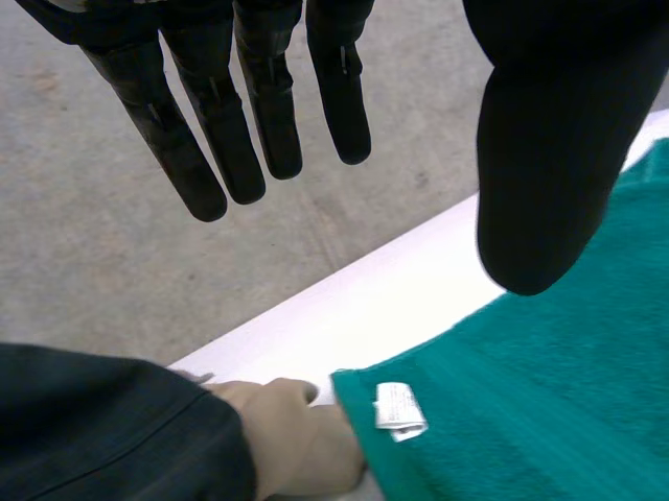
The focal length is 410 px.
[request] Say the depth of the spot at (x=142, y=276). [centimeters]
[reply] 58.1 cm.
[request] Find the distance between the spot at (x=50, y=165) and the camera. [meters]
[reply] 0.527 m.
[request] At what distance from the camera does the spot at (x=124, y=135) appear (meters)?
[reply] 0.555 m.
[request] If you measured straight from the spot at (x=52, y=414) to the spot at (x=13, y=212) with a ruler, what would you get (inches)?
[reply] 17.6 in.
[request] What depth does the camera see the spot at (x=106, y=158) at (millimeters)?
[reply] 549 mm.
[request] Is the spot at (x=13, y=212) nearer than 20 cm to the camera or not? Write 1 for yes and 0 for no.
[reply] 0
